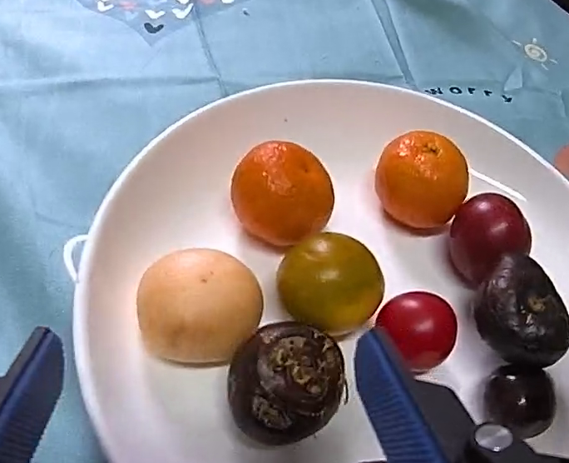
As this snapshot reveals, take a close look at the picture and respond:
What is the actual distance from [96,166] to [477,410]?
21.1cm

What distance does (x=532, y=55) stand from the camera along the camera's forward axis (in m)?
0.39

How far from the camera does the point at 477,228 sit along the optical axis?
0.21 meters

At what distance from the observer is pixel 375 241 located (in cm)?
23.8

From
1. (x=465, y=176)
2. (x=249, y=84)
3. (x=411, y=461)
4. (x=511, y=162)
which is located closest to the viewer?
(x=411, y=461)

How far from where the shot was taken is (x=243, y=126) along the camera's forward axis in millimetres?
242

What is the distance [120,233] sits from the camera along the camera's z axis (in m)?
0.19

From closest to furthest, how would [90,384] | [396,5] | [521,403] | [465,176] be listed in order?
[90,384] → [521,403] → [465,176] → [396,5]

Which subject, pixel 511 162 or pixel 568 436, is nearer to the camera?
pixel 568 436

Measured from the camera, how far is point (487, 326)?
184 millimetres

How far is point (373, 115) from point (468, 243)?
9.1cm

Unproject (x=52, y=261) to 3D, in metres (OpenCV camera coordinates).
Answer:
(-0.099, 0.014, 0.203)

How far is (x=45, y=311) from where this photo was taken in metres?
0.19

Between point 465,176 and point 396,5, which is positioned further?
point 396,5

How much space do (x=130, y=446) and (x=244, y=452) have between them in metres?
0.04

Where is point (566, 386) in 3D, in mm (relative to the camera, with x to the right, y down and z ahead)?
(132, 72, 203)

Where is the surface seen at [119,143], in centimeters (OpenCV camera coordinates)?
(-8.6, -4.6, 25.6)

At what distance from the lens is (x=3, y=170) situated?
22.9 cm

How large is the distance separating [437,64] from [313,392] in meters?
0.29

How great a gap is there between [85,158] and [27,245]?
60 mm

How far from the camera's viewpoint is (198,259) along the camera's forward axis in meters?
0.18

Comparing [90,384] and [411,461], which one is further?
[90,384]

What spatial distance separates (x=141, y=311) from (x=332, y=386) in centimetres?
7.0
